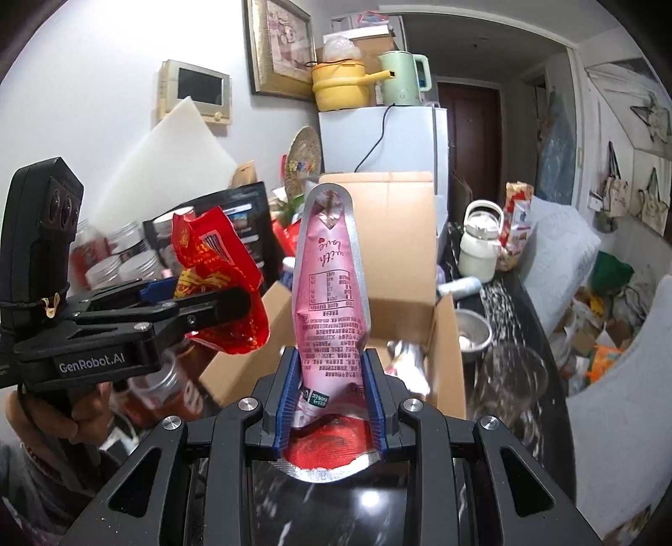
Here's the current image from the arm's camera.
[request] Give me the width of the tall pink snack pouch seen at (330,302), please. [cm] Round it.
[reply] 4 centimeters.
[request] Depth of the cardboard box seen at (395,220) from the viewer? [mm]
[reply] 424 millimeters.
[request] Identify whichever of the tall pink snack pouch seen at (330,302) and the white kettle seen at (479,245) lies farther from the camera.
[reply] The white kettle.
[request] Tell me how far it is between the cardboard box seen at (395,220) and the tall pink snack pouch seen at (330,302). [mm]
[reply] 346 millimeters.
